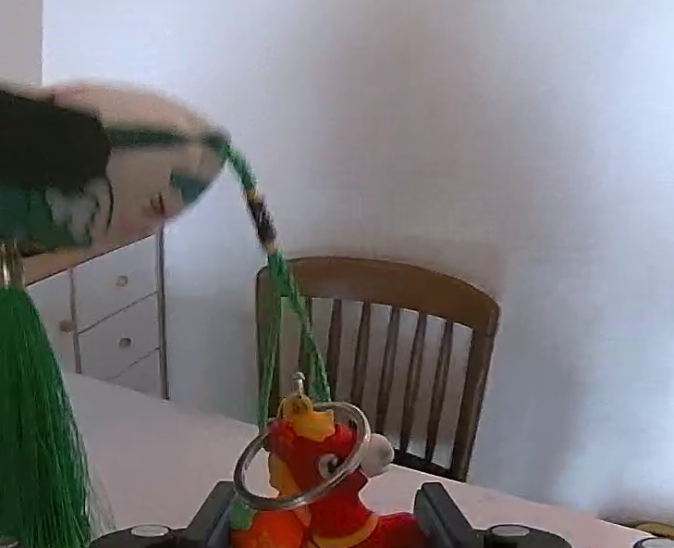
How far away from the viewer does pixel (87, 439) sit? Maybe 679 millimetres.
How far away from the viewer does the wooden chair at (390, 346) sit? Maybe 1284 millimetres.
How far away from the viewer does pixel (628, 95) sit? Maybe 1107 millimetres.
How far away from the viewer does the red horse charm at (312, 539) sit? Maybe 121 millimetres.
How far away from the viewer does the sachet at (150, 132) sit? Maybe 154 millimetres.
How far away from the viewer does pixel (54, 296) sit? Maybe 1167 millimetres.
